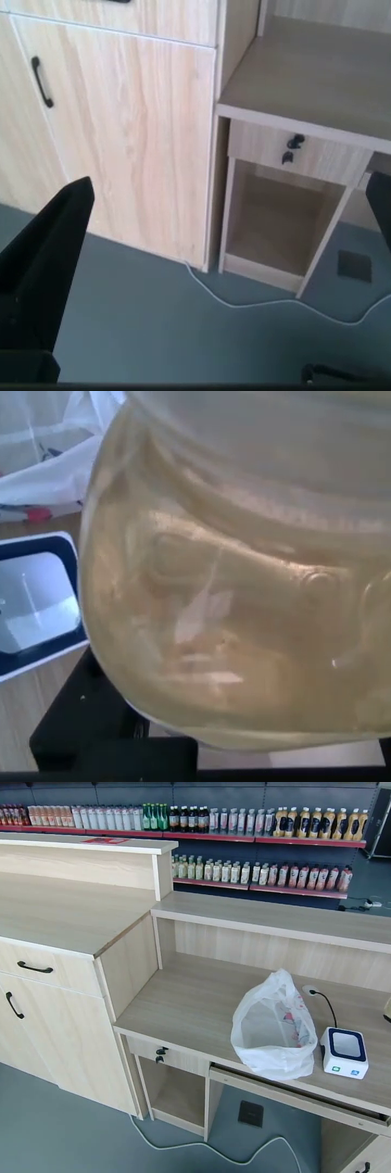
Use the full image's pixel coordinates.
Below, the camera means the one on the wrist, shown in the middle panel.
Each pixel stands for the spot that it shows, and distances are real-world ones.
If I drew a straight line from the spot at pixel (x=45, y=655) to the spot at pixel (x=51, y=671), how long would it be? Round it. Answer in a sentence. The distance is about 3 inches.
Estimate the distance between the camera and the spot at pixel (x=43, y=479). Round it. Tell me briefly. 12 inches from the camera.
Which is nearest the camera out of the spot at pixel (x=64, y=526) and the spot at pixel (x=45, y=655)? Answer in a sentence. The closer one is the spot at pixel (x=45, y=655).
